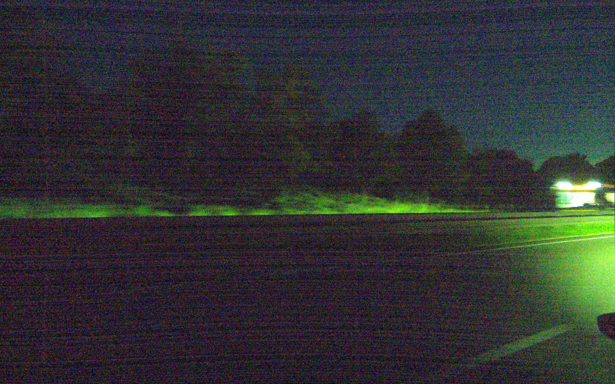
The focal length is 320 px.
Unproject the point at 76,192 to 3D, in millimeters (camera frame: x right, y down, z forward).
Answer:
(-20054, -145, 27125)

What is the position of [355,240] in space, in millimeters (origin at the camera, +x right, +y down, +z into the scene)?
(1297, 1261, 9006)

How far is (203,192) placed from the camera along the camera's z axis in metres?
33.2

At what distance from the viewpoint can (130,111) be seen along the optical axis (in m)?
32.3

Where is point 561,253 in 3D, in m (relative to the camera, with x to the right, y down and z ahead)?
(6.77, 1.52, 8.48)

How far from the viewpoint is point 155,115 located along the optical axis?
33.5 metres

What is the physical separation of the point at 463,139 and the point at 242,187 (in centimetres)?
3075

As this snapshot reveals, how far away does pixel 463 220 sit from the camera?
457 inches

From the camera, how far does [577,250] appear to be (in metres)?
8.95

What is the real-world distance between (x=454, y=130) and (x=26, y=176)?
148 feet

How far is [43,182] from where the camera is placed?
23889 mm

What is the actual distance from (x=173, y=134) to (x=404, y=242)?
30.8 meters

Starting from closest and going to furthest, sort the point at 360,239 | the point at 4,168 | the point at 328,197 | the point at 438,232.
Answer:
the point at 360,239 < the point at 438,232 < the point at 4,168 < the point at 328,197

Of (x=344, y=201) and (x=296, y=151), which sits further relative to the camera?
(x=344, y=201)

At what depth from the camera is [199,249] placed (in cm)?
728

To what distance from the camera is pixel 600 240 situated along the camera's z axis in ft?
36.6

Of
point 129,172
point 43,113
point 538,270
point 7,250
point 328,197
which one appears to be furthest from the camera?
point 328,197

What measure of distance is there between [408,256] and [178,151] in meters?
30.2

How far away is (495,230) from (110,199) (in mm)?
24452

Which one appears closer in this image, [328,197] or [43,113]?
[43,113]

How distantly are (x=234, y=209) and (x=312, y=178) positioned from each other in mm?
26626

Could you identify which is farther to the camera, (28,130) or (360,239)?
(28,130)

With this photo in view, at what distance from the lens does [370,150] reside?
40344 mm
